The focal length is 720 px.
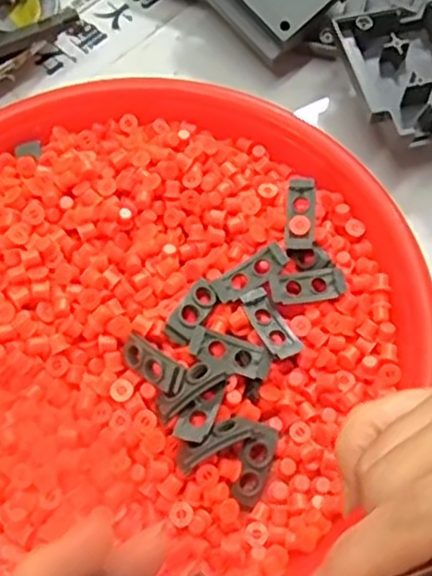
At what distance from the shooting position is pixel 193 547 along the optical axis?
282 mm

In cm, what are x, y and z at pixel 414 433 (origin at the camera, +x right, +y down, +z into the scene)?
(5.6, 4.1, 20.4)

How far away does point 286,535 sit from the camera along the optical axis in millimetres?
287

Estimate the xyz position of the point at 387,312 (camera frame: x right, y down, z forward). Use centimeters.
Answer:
(7.6, 1.1, 31.7)

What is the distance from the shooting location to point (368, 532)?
0.187 m

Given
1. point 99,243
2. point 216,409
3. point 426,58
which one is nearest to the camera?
point 216,409

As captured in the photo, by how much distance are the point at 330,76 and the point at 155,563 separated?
28.9cm

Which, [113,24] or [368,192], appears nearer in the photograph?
[368,192]

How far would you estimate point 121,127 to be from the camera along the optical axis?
360 mm

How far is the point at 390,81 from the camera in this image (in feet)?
1.203

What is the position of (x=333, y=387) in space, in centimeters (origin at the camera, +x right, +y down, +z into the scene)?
(5.1, 4.3, 31.1)

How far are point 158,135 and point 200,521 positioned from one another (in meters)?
0.178

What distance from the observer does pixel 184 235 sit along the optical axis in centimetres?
33.4

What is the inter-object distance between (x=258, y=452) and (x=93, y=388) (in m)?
0.072

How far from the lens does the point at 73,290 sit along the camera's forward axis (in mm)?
313

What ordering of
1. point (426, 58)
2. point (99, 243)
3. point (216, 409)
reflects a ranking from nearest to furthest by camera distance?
point (216, 409) < point (99, 243) < point (426, 58)

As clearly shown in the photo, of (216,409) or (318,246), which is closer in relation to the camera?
(216,409)

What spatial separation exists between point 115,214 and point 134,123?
0.197ft

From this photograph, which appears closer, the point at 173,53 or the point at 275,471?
the point at 275,471

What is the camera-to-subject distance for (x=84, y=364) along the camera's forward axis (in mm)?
307

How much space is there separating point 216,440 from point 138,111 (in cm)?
17.1

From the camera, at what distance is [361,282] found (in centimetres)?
32.5

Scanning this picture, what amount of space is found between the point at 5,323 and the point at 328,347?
13.8 centimetres
